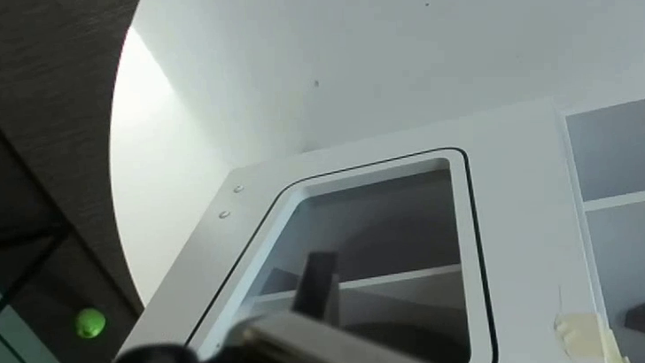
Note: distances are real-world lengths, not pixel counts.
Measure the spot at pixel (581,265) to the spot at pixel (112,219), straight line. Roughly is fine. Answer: about 1616 mm
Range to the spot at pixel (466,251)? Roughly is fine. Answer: about 330 mm
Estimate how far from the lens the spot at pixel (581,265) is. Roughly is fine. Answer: about 289 mm
